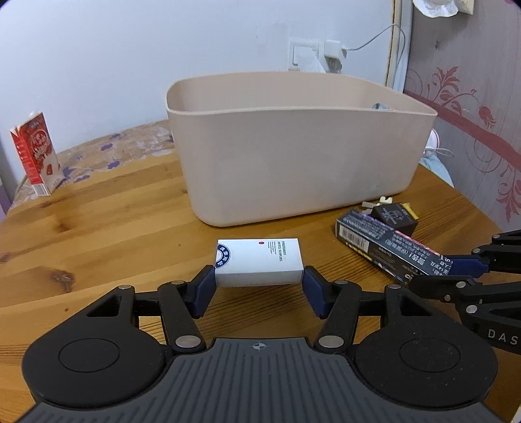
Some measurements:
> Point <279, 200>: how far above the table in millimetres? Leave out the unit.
32
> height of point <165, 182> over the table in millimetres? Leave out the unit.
0
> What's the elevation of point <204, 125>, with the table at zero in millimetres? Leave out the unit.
112
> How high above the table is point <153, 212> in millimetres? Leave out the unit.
0
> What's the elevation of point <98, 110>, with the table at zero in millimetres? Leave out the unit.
62
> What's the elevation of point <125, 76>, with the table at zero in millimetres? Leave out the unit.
125
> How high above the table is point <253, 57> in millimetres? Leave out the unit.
123
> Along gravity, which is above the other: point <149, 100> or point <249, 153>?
point <249, 153>
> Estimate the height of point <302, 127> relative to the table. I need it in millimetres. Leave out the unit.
105
